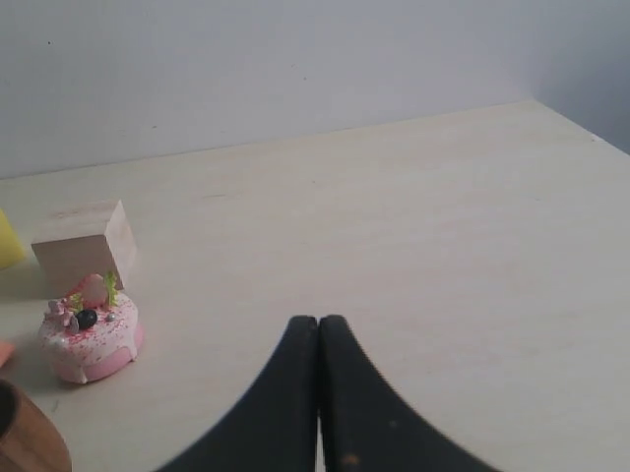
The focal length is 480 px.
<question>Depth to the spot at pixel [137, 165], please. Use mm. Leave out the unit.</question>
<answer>653</answer>
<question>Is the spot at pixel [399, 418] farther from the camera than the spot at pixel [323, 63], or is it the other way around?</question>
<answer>spot at pixel [323, 63]</answer>
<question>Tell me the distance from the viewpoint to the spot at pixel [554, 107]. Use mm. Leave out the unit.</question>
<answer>714</answer>
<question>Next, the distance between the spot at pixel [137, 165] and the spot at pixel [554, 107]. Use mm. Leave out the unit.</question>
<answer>598</answer>
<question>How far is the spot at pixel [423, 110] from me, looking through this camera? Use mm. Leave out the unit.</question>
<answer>690</answer>
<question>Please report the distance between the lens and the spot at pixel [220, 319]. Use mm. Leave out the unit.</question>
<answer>386</answer>
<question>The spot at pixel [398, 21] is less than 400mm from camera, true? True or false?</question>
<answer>false</answer>
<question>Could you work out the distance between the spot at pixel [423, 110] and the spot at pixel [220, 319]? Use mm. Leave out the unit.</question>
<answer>446</answer>
